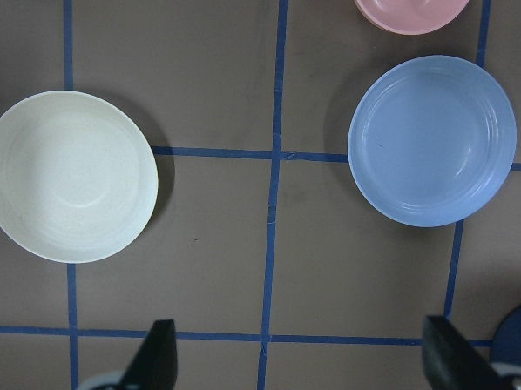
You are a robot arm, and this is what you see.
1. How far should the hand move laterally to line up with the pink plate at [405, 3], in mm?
145 millimeters right, roughly.
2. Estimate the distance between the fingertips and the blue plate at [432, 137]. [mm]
My estimate: 397 millimeters.
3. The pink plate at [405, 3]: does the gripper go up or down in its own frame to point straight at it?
The gripper should go up.
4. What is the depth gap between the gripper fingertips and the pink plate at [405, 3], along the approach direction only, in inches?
Around 12.9 inches to go.
